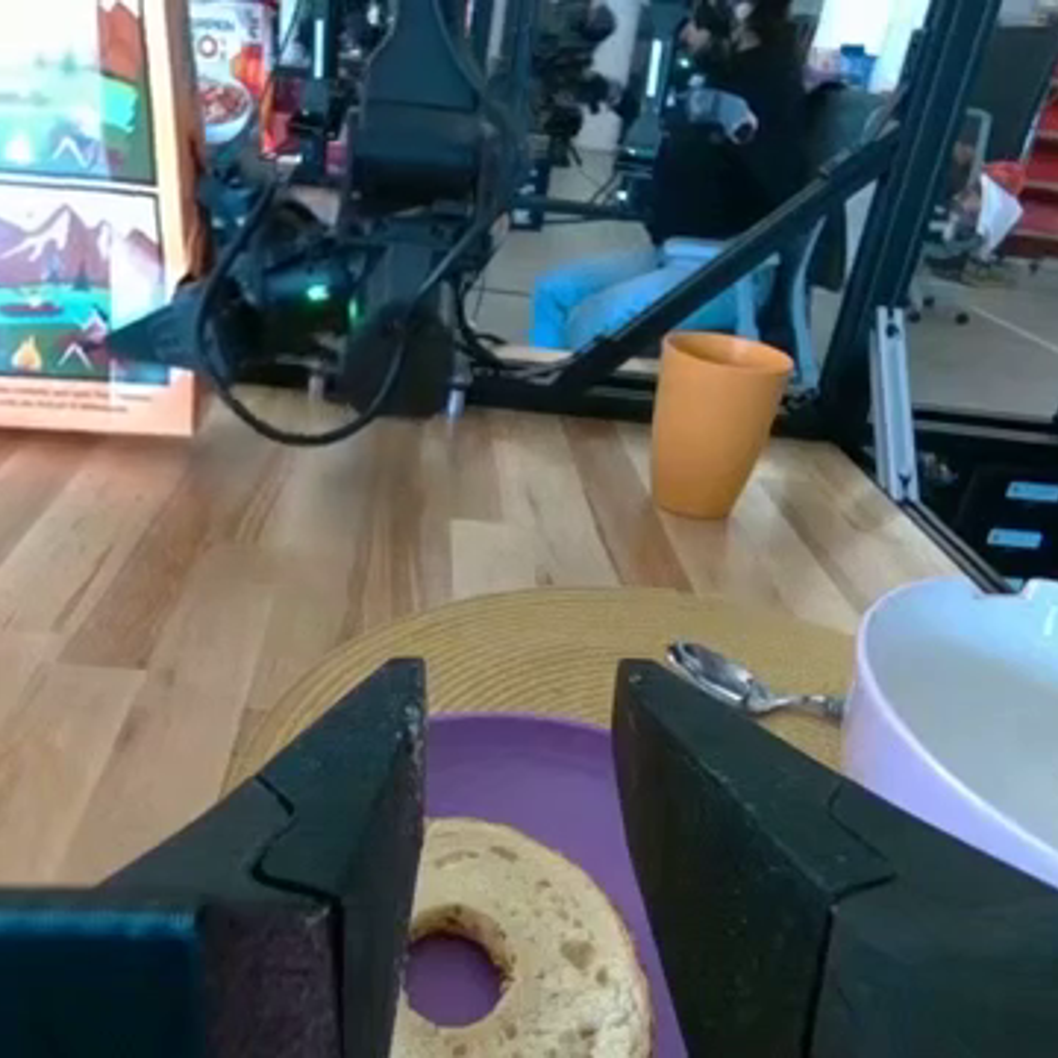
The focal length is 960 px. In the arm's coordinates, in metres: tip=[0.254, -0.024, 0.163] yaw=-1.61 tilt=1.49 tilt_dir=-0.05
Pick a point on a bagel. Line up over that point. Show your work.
Bagel: pixel (509, 897)
Going straight down, the gripper lands: below the picture
Offset right in the picture ≈ 0.022 m
Offset up in the picture ≈ 0.117 m
Picture right, in the arm's axes = (cos(yaw), sin(yaw)) = (cos(-1.61), sin(-1.61)) = (-0.039, -0.999)
Picture up, in the arm's axes = (-sin(yaw), cos(yaw)) = (0.999, -0.039)
Move = offset right × picture right + offset up × picture up = 0.022 × (-0.039, -0.999) + 0.117 × (0.999, -0.039) = (0.116, -0.027) m
New position = tip + move = (0.254, -0.024) + (0.116, -0.027) = (0.370, -0.051) m
Length of the move = √(0.116² + (-0.027)²) = 0.119 m
Lined up to begin with (within 0.02 m)? 0.119 ≥ 0.02, so no
